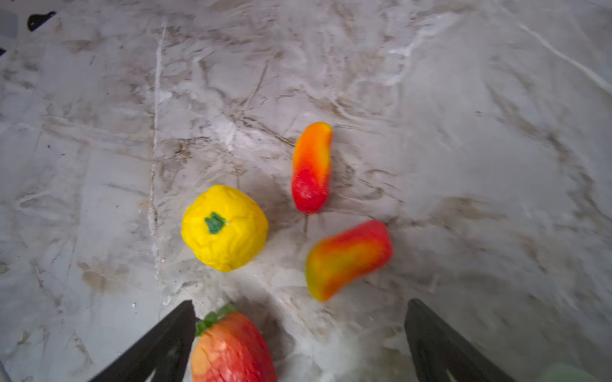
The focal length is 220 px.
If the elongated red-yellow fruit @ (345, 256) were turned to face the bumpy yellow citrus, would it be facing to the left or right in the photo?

Left.

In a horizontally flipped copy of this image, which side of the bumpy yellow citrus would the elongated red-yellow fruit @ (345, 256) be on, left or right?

Left.

